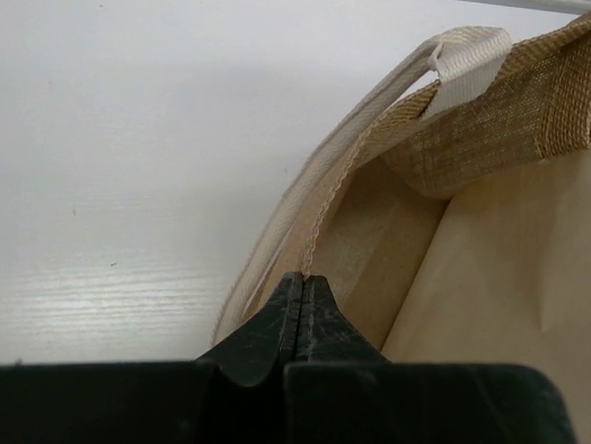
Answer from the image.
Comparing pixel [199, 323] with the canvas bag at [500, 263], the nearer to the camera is the canvas bag at [500, 263].
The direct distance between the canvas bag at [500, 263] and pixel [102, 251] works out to 12 in.
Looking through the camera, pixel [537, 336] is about 10 in away.
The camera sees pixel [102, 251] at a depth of 15 in.
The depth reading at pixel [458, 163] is 12 in.
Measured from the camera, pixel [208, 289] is 15 in away.
